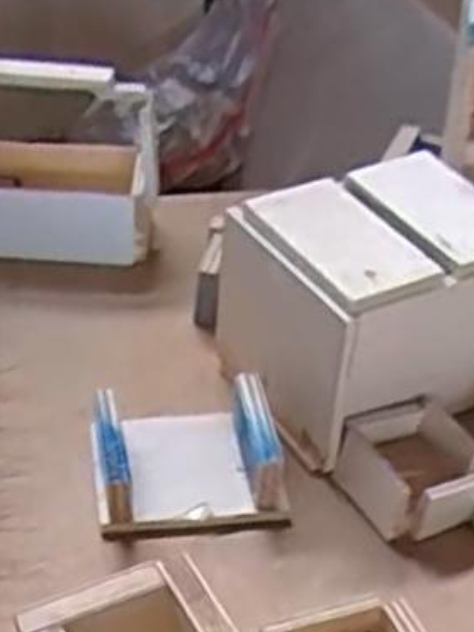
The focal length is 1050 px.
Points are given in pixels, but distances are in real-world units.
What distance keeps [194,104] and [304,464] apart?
67.33 inches

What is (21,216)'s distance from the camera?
0.845 metres

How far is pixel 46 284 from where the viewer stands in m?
0.853

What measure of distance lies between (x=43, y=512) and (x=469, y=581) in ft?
0.873

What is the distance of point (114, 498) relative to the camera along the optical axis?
2.061 ft

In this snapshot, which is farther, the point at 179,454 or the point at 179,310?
the point at 179,310

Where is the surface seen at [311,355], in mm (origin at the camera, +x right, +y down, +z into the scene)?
(47, 25, 668)

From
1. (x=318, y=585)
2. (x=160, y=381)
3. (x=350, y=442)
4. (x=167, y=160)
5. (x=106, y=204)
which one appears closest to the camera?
(x=318, y=585)

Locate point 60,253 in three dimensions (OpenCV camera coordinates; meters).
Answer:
(-0.145, -0.051, 0.868)

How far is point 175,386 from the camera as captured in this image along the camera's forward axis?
0.760 metres

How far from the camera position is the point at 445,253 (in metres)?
0.661

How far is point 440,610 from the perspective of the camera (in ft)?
2.006

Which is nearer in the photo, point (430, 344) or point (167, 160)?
point (430, 344)

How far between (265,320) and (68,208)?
0.229m

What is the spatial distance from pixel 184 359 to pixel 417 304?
0.205 m

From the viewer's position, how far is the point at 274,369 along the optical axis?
704mm

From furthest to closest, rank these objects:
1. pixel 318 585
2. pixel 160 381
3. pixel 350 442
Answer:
1. pixel 160 381
2. pixel 350 442
3. pixel 318 585

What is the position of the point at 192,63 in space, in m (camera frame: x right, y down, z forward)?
(-0.095, -0.521, 2.282)

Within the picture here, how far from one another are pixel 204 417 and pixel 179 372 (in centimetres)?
5.2

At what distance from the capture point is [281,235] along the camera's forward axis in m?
0.675

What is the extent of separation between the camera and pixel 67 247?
865 millimetres

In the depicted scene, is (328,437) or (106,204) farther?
(106,204)

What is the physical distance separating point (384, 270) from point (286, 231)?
70 millimetres
